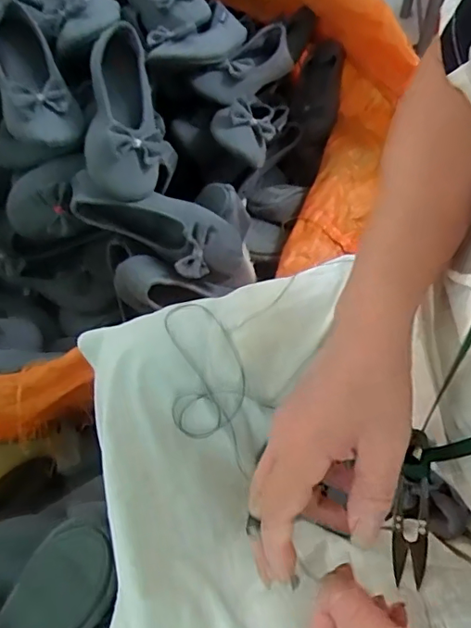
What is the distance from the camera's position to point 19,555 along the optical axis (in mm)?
612

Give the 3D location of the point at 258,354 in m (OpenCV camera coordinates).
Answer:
(0.019, 0.033, 0.438)

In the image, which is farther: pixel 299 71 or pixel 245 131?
pixel 299 71

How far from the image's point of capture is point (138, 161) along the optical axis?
26.56 inches

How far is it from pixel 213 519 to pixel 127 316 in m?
0.36

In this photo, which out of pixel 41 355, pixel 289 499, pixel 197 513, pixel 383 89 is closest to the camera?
pixel 289 499

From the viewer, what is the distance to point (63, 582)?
53.7cm

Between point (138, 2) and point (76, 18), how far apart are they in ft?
0.56

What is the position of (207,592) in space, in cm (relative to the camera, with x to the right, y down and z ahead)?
(-1.9, 19.0, 37.0)

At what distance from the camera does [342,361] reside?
0.30m

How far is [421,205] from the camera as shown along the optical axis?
0.33 meters

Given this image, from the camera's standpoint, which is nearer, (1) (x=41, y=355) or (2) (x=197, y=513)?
(2) (x=197, y=513)

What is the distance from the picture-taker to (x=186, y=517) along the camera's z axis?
16.62 inches

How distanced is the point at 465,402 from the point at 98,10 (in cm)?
80.7

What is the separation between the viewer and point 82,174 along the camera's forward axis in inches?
27.70

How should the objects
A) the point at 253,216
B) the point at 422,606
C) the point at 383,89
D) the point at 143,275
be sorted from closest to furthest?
the point at 422,606 < the point at 143,275 < the point at 253,216 < the point at 383,89

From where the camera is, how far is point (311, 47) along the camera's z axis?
3.388 ft

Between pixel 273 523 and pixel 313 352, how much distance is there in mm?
179

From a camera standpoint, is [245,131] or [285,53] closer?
[245,131]

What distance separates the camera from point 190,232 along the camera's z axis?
67.1 centimetres

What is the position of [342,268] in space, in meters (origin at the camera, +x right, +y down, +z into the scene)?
(0.099, -0.043, 0.490)

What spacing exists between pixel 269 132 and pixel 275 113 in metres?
0.13

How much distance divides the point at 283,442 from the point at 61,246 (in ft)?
2.00
